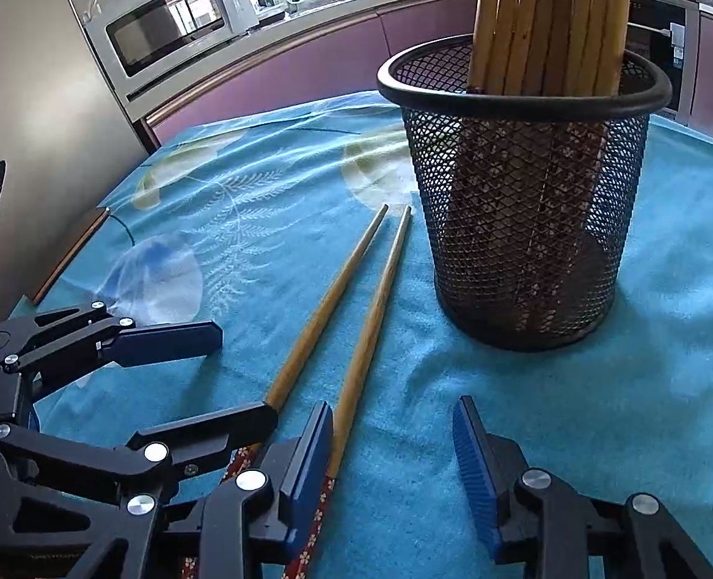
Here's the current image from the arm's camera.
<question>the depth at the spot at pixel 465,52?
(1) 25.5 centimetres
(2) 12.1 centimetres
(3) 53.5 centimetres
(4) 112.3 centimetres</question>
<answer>2</answer>
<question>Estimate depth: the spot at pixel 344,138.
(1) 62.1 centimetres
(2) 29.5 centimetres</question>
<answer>2</answer>
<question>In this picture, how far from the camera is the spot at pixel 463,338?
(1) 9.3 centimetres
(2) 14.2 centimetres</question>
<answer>2</answer>
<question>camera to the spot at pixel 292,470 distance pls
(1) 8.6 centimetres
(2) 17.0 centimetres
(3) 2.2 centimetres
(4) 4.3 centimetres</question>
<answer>1</answer>
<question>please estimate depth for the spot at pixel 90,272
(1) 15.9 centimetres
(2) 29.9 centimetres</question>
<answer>2</answer>
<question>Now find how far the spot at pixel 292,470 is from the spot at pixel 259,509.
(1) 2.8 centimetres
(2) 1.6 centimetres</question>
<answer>2</answer>
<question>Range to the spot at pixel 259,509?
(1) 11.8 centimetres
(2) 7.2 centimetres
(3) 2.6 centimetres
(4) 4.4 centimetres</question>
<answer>2</answer>
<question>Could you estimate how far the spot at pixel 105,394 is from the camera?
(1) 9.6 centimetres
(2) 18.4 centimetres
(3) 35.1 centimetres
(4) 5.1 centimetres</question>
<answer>2</answer>
